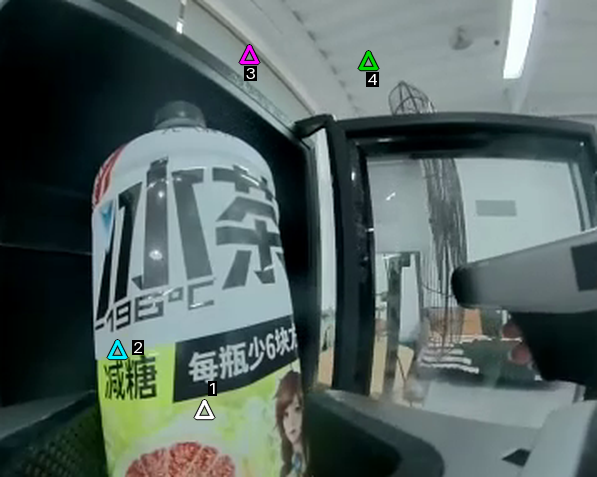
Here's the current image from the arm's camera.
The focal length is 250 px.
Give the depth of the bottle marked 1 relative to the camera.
About 3.8 cm
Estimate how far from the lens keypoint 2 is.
About 3.9 cm
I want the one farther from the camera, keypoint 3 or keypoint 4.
Keypoint 4
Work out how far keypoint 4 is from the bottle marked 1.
About 309.9 cm
